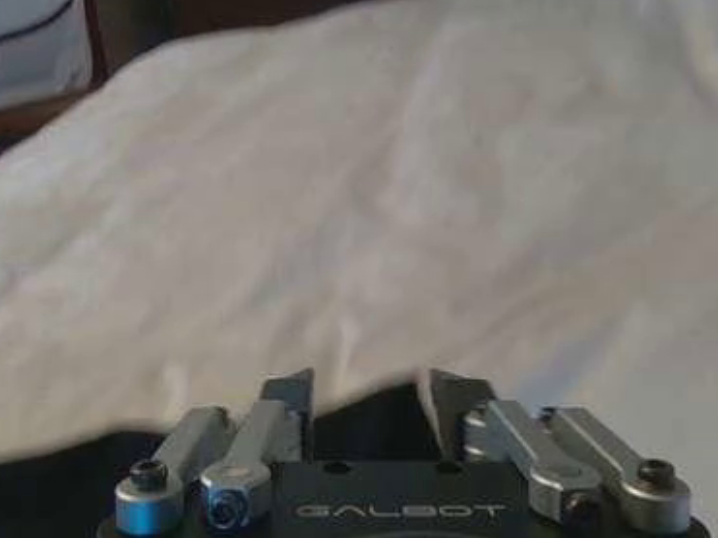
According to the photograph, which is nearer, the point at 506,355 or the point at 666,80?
the point at 506,355

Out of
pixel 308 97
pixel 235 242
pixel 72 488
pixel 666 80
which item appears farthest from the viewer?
pixel 308 97

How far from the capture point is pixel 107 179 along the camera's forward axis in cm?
80.0

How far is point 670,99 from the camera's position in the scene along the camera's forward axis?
2.018 ft

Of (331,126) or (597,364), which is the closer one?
(597,364)

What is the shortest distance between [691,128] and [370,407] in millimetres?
360

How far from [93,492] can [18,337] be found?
23.1 centimetres

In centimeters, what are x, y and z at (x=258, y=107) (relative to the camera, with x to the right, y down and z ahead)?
(-12.4, -20.1, 92.6)

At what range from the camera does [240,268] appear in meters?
0.550

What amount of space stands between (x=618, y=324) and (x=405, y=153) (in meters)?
0.316

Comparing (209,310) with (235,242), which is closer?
(209,310)

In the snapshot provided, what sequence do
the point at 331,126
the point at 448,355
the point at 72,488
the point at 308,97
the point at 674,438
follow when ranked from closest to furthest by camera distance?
1. the point at 674,438
2. the point at 72,488
3. the point at 448,355
4. the point at 331,126
5. the point at 308,97

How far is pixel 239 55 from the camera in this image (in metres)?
1.299

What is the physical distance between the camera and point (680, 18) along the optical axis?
0.812 m

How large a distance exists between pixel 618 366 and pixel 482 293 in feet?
0.357

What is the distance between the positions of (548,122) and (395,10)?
800 millimetres

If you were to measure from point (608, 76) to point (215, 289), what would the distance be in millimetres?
412

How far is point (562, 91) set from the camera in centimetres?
68.0

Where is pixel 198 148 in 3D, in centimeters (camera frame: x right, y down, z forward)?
(-17.7, -13.4, 82.7)

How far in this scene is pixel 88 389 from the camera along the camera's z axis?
45.9 centimetres

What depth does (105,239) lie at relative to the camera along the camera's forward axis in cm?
65.2

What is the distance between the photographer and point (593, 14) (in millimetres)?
905

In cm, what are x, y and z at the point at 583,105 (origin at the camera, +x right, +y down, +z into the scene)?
(19.1, -13.9, 64.0)
